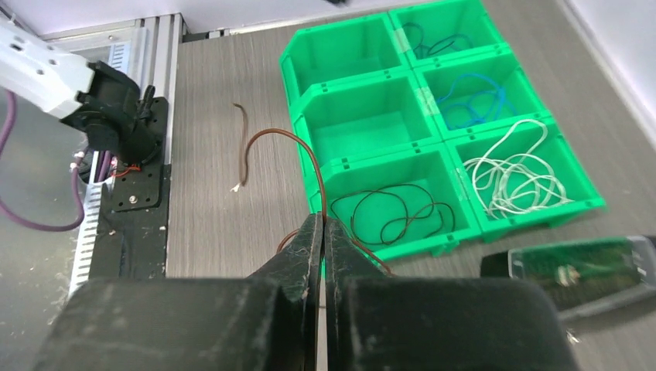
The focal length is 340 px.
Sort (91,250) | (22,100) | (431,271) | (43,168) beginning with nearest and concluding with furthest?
(431,271) → (91,250) → (43,168) → (22,100)

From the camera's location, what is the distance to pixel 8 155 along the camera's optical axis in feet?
1.76

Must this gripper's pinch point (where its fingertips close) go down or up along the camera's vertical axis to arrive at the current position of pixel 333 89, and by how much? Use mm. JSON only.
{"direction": "up", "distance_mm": 149}

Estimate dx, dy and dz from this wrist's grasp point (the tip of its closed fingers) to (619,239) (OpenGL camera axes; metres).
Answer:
(0.216, -0.022, -0.094)

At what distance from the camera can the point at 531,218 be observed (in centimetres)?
36.2

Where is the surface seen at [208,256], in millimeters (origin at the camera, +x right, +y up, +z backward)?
(-163, -95, -448)

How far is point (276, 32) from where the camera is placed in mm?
619

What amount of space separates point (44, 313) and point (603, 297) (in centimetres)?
60.9

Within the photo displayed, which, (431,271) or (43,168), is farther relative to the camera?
(43,168)

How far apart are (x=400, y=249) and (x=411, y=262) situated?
3.18 inches

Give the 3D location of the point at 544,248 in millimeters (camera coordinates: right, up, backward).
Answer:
(206, -59, -318)

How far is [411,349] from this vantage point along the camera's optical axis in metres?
0.03

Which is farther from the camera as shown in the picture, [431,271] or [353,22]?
[353,22]

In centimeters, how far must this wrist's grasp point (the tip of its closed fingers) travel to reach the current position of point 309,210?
28.2

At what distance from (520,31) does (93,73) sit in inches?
25.82

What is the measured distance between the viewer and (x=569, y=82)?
1.734 feet

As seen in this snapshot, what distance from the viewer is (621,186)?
45.1cm

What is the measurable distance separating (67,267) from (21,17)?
501 mm

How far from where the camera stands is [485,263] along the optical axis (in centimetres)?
41.1

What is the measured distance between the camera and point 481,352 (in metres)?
0.03

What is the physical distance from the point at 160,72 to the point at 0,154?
0.930 feet

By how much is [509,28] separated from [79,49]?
795 mm

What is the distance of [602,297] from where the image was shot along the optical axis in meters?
0.26

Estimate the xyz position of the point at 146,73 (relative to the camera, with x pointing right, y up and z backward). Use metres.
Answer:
(-0.327, 0.201, -0.591)

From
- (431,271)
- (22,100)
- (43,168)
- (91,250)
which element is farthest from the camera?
(22,100)

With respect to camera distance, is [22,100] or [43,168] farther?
[22,100]

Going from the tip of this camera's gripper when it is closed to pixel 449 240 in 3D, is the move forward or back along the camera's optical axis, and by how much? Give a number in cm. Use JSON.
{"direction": "forward", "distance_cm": 21.4}
